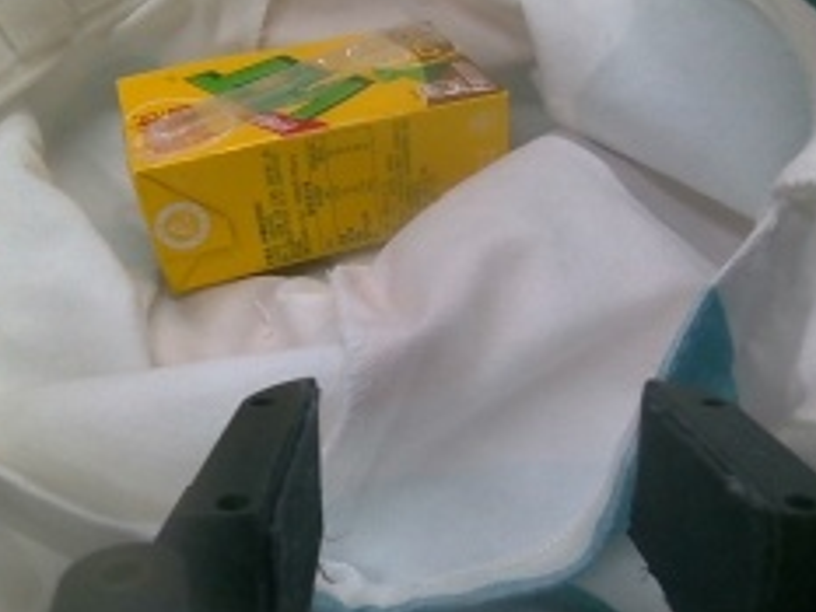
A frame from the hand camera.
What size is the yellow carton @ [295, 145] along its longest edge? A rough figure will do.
~105 millimeters
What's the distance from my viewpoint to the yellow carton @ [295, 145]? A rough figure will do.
~207 millimeters
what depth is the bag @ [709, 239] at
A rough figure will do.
~201 millimeters
